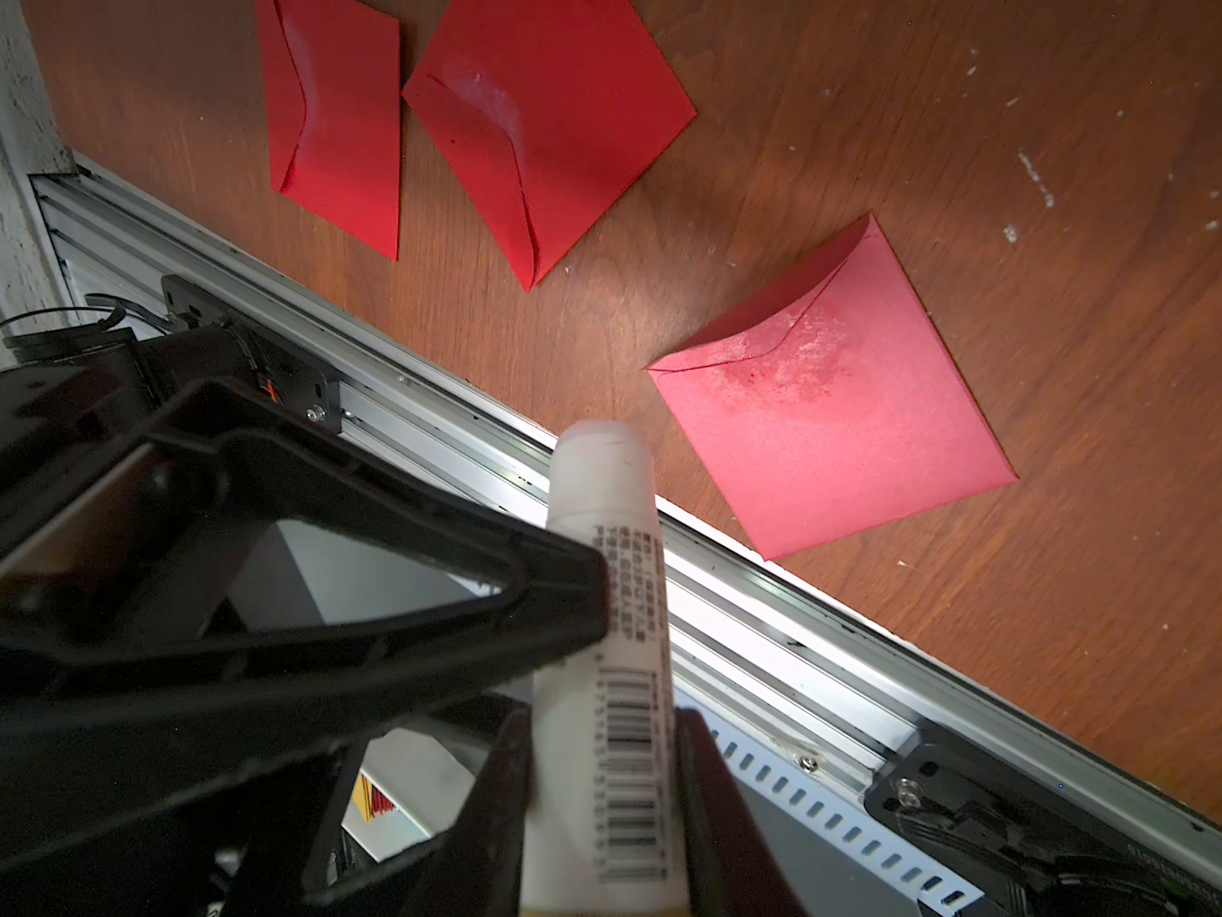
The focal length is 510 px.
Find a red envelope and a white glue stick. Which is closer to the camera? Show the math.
Red envelope: pixel (816, 393), depth ≈ 21.0 cm
White glue stick: pixel (602, 823), depth ≈ 7.3 cm
Compare the depths: 7.3 < 21.0
Closer: white glue stick
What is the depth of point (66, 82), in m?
0.378
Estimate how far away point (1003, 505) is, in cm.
19.4
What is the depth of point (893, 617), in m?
0.233
